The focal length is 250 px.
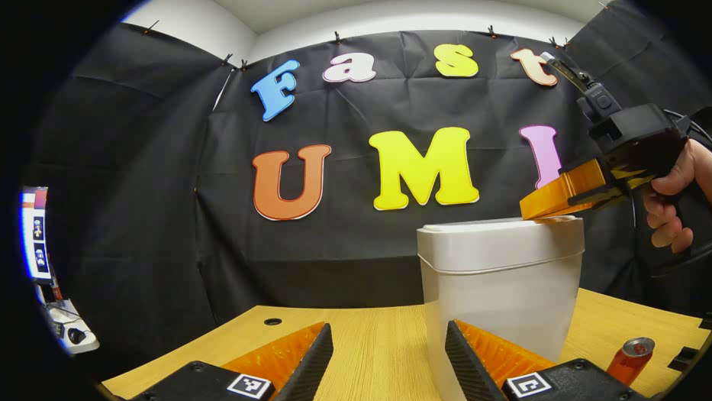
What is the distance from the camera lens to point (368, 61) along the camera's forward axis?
2.846 feet

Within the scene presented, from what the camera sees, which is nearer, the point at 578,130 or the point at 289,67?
the point at 578,130

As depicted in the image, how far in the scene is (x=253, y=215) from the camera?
2.646ft

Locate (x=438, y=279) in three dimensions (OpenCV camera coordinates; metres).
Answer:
(0.077, 0.085, 0.211)

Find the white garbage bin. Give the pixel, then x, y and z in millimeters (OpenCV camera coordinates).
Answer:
(500, 296), at (134, 102, 184)

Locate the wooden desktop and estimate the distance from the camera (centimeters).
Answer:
(374, 389), 27.2 centimeters

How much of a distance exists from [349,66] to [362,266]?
881 millimetres

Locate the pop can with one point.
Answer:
[629, 360]

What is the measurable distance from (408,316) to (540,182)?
2.132 ft

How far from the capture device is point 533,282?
7.03 inches

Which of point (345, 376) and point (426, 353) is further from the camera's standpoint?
point (426, 353)

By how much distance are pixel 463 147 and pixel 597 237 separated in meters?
0.627

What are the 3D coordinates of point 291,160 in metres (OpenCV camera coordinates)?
(-0.235, -0.167, 0.848)

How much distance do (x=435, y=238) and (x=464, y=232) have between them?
0.100 feet

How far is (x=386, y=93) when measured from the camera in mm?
829

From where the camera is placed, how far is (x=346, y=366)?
0.350m

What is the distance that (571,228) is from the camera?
0.581 feet

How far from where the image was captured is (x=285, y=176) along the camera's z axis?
2.732ft

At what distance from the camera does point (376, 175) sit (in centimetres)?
77.8

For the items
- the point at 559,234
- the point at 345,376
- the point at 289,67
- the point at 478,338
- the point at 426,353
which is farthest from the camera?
the point at 289,67
